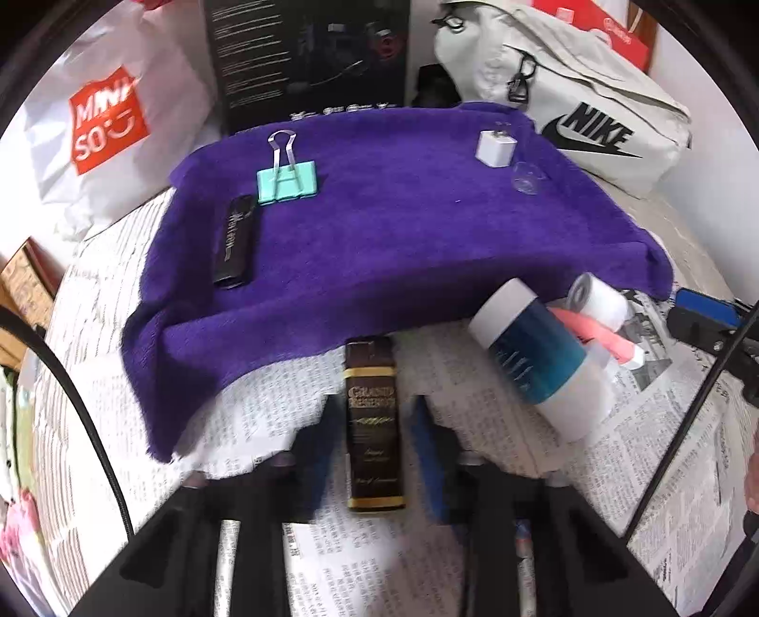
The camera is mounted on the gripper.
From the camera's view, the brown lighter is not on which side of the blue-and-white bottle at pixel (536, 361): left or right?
right

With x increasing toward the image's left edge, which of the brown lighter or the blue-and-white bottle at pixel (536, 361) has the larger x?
the brown lighter

